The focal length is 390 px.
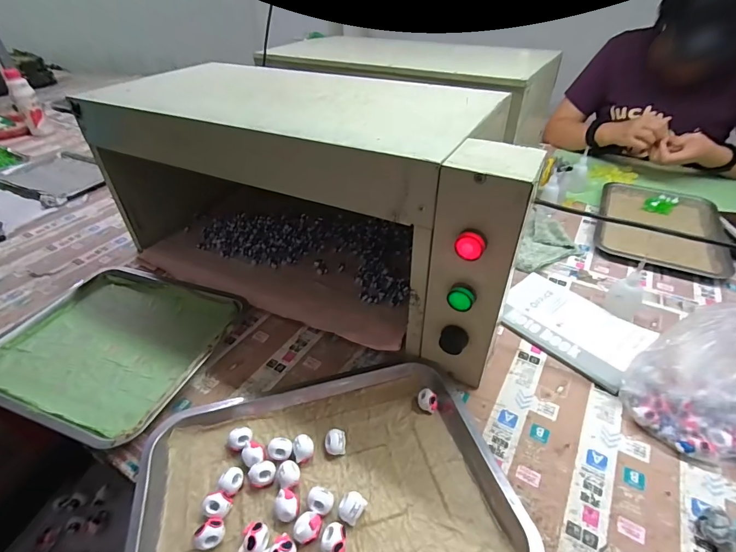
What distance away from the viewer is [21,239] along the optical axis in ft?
2.616

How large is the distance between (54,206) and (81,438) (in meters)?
0.704

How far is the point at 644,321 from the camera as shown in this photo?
1.888ft

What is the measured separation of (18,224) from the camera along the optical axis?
84.3 cm

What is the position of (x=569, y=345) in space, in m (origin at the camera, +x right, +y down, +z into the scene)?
(0.274, 0.095, 0.530)

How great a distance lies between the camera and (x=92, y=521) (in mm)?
568

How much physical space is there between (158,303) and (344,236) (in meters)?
0.329

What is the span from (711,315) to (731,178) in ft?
2.203

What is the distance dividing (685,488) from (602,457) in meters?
0.076

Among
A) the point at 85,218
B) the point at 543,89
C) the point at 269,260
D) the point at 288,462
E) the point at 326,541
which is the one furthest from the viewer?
the point at 85,218

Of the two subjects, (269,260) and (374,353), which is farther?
(269,260)

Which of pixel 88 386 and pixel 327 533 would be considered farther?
pixel 88 386

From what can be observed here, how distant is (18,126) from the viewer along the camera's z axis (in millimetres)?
1299

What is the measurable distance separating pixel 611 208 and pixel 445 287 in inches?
23.53

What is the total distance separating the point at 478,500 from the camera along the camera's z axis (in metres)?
0.382

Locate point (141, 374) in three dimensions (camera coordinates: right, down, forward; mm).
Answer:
(-293, 127, 504)

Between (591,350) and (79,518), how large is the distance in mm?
776

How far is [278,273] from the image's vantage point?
0.659 m

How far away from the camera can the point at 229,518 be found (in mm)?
371

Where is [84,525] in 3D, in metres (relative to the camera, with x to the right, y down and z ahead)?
(-0.411, 0.362, 0.566)

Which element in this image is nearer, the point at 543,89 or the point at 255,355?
the point at 255,355

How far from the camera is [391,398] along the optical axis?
1.547 feet

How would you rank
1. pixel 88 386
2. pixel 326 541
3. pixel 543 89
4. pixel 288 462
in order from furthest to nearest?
pixel 543 89, pixel 88 386, pixel 288 462, pixel 326 541
